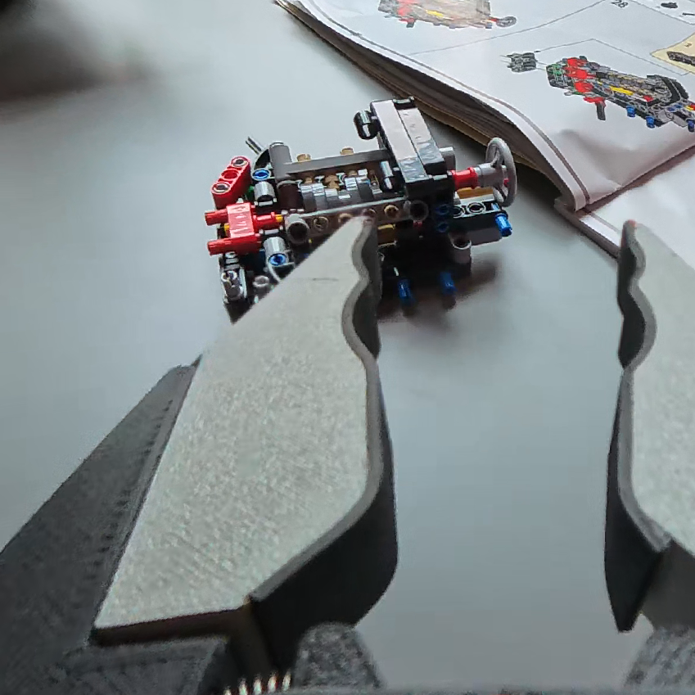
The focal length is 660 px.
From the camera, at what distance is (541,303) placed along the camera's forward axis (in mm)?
232

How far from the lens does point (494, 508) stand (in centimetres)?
19.0

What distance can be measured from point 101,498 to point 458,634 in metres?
0.119

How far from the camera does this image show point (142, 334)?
0.252m

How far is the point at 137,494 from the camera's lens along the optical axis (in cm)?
8.3

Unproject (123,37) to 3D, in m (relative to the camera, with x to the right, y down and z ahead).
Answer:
(-0.119, -0.175, 0.393)

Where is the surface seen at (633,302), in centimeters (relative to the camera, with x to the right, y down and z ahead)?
(4.7, -0.7, 9.9)

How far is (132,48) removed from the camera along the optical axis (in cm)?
38.4

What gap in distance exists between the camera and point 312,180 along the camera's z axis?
249 millimetres

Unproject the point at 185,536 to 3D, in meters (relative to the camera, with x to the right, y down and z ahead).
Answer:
(-0.015, 0.019, 0.077)

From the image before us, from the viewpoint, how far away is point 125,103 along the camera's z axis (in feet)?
1.148

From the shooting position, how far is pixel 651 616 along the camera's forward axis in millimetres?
71

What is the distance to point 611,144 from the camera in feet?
0.844
